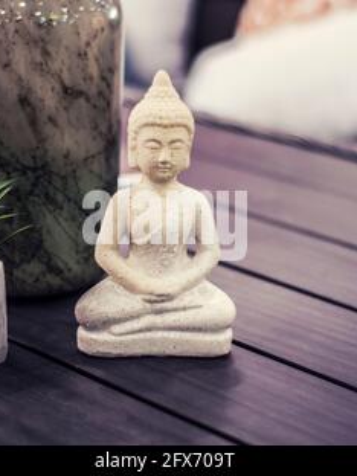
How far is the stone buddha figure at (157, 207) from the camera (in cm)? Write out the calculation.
Opposite edges: (160, 69), (160, 356)
True size ≈ 16.7 cm
Size in the image = 356 − 69 = 287 px
Focal length ≈ 1900 px
Distance = focal length × true size ÷ size in the image = 1900 × 16.7 ÷ 287 = 110.6 cm
